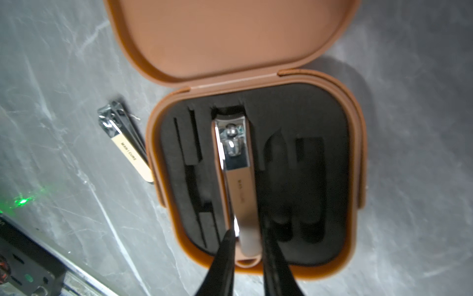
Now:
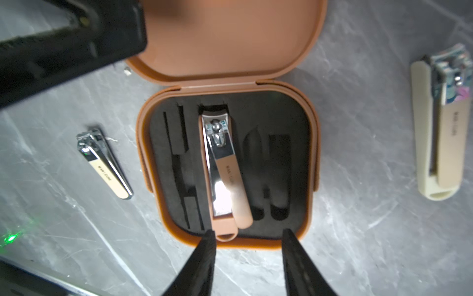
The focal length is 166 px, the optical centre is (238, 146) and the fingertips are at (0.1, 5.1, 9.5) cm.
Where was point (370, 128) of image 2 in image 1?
[457, 153]
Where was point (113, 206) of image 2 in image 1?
[124, 189]
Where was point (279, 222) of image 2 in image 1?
[311, 244]
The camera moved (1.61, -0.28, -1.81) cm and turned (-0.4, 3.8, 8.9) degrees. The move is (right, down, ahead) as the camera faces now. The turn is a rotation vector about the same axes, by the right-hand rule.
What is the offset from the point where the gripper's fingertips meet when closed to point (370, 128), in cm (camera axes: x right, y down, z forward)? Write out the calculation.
Same point in image 1: (457, 153)
Lens distortion: small
With the camera's turn undone = (457, 153) rotated by (0.4, -3.8, -8.9) degrees = (428, 121)
Disparity in x = 428 - 370 = 58 px
Pixels from centre = 428 - 238 = 190 px
Depth = (focal length * move right - pixels from centre * move ahead) / disparity = (166 * 1.61 - 190 * (-1.81)) / 58 = (267.26 - (-343.9)) / 58 = 611.16 / 58 = 10.5 cm
Right of the camera = (x - centre x) * depth / focal length = (370 - 238) * 10.5 / 166 = 8.3 cm
Down from the camera = (y - centre y) * depth / focal length = (128 - 146) * 10.5 / 166 = -1.1 cm
Offset = (right, down, depth) - fingertips = (8.3, -1.1, 10.5) - (0.1, 5.1, 9.5) = (8.2, -6.2, 1.0) cm
Would the fingertips close on that exact spot? no
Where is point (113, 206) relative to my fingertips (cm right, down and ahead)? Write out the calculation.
Same point in image 1: (124, 189)
Lens distortion: small
With the camera's turn undone = (124, 189) rotated by (0.4, -3.8, -8.9) degrees = (116, 209)
Disparity in x = 116 - 113 = 3 px, too small to triangulate
Depth by eye ≈ 14.5 cm
Right of the camera ≈ -11.0 cm
Down from the camera ≈ 4.9 cm
Offset = (right, down, depth) - fingertips = (-11.0, 4.9, 14.5) - (0.1, 5.1, 9.5) = (-11.1, -0.2, 5.0) cm
Would the fingertips close on that exact spot? no
